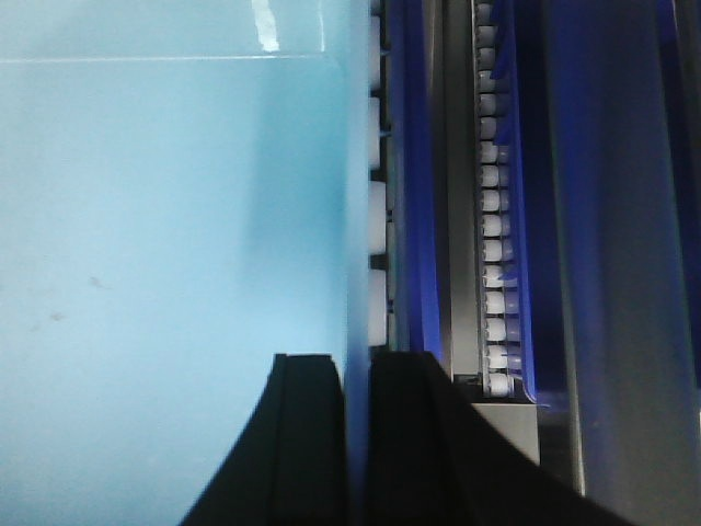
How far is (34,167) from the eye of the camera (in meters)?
0.209

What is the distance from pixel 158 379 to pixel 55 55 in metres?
0.132

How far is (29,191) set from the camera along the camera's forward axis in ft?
0.680

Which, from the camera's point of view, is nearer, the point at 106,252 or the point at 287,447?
the point at 287,447

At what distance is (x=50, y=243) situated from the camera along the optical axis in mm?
205

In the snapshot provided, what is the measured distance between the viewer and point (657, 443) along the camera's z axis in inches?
7.27

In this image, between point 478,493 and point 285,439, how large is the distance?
0.103ft

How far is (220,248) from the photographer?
0.205 meters

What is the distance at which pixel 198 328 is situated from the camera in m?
0.200

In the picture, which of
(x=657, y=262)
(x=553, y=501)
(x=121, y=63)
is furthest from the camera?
(x=121, y=63)

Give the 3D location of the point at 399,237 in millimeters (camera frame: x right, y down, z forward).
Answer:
(23, -4, 256)

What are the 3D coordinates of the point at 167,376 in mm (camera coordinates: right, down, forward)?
(-66, 48, 198)

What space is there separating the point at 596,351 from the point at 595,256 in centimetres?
3.4

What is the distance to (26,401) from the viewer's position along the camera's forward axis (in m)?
0.198

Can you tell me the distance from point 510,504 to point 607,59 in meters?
0.189

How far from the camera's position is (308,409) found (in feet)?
0.306

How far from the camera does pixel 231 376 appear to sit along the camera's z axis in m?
0.199

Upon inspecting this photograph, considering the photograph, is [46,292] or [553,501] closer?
[553,501]

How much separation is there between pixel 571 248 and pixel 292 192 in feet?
0.350

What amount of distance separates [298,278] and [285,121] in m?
0.062

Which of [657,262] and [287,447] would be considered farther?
[657,262]

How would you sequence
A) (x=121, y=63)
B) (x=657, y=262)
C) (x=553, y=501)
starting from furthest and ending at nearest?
(x=121, y=63) > (x=657, y=262) > (x=553, y=501)

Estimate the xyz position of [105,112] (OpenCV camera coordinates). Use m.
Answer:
(-0.095, -0.052, 0.212)
